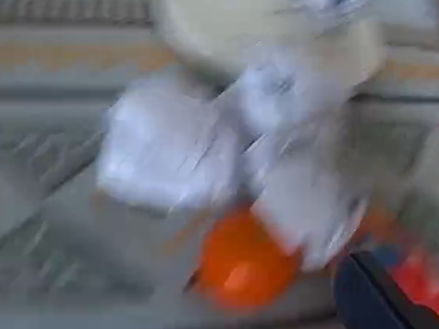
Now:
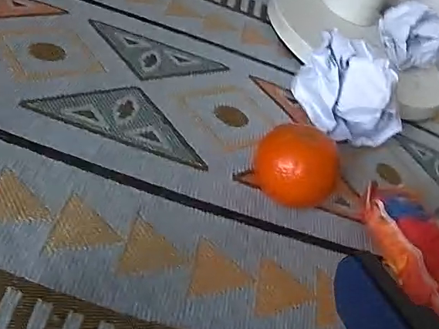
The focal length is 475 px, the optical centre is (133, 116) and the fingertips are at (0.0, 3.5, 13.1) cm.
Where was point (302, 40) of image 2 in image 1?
[209, 45]
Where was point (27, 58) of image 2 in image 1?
out of view
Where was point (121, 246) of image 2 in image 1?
out of view
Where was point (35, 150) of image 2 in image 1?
out of view
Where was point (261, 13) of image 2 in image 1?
[149, 13]
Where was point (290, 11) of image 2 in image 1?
[189, 15]
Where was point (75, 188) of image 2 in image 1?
out of view
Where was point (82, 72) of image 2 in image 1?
out of view
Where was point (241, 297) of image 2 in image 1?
out of view
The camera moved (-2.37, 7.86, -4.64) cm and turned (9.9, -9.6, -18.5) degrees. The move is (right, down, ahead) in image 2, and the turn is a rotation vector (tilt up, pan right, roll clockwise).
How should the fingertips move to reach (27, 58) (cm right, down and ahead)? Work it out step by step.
Same point in image 1: out of view, so can't triangulate
Estimated depth ≈ 23.2 cm
Right of the camera = (x - centre x) · depth / focal length = (27 - 133) · 23.2 / 475 = -5.2 cm
Down from the camera = (y - centre y) · depth / focal length = (58 - 116) · 23.2 / 475 = -2.8 cm
Offset = (right, down, depth) - fingertips = (-5.2, -2.8, 23.2) - (0.0, 3.5, 13.1) = (-5.2, -6.3, 10.1) cm
Between the fingers? no
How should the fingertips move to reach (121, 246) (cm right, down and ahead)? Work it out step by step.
Same point in image 1: out of view, so can't triangulate
Estimated depth ≈ 16.7 cm
Right of the camera = (x - centre x) · depth / focal length = (121 - 133) · 16.7 / 475 = -0.4 cm
Down from the camera = (y - centre y) · depth / focal length = (246 - 116) · 16.7 / 475 = 4.6 cm
Offset = (right, down, depth) - fingertips = (-0.4, 4.6, 16.7) - (0.0, 3.5, 13.1) = (-0.4, 1.1, 3.6) cm
Between the fingers? no
